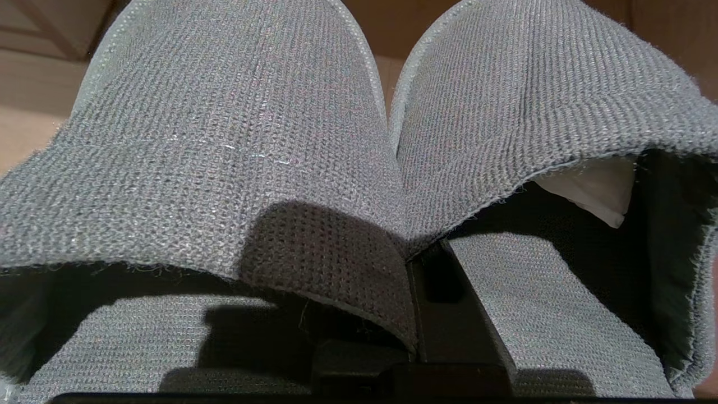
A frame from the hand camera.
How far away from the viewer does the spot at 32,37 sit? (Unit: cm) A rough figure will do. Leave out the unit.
69
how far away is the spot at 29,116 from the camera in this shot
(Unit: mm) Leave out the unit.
680
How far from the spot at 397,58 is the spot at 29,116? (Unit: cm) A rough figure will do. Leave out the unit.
72
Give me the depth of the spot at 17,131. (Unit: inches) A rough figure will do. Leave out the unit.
26
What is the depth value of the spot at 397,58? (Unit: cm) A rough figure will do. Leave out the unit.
76
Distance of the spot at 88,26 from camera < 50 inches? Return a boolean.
True
